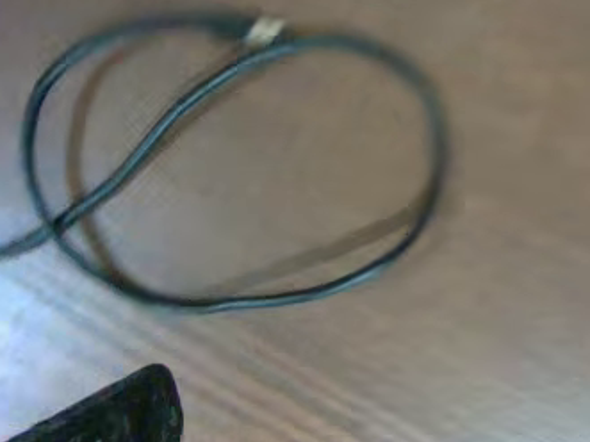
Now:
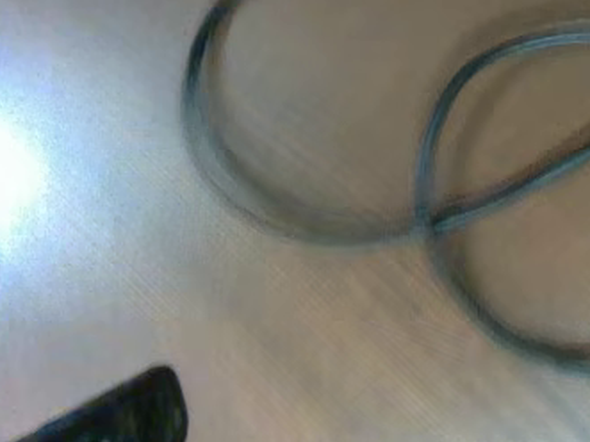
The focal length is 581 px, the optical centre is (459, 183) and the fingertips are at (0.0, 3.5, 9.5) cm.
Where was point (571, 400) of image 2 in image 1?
[218, 336]
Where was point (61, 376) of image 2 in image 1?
out of view
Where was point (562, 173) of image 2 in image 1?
[158, 145]
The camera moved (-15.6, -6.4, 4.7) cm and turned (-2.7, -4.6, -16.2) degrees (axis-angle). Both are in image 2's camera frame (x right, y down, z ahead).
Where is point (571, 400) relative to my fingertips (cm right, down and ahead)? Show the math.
Match in image 1: (218, 336)
Lens distortion: small
Corrected for the turn = (218, 336) rotated by (2.7, 4.6, 16.2) degrees = (245, 239)
Disparity in x = 245 - 571 = -326 px
Pixels from centre = 245 - 459 = -214 px
Depth = (focal length * move right - pixels from centre * move ahead) / disparity = (581 * (-15.6) - (-214) * 4.7) / (-326) = (-9063.6 - (-1005.8)) / (-326) = -8057.8 / (-326) = 24.7 cm
Right of the camera = (x - centre x) * depth / focal length = (571 - 459) * 24.7 / 581 = 4.8 cm
Down from the camera = (y - centre y) * depth / focal length = (400 - 183) * 24.7 / 581 = 9.2 cm
From the fingertips = (right, down, depth) - fingertips = (4.8, 9.2, 24.7) - (0.0, 3.5, 9.5) = (4.8, 5.7, 15.2) cm
Between the fingers? no
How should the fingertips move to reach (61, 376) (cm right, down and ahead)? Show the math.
Match in image 1: out of view, so can't triangulate
Estimated depth: about 27.0 cm
Right of the camera: about -18.8 cm
Down from the camera: about 9.1 cm
From the fingertips = (right, down, depth) - fingertips = (-18.8, 9.1, 27.0) - (0.0, 3.5, 9.5) = (-18.8, 5.6, 17.5) cm
Between the fingers? no
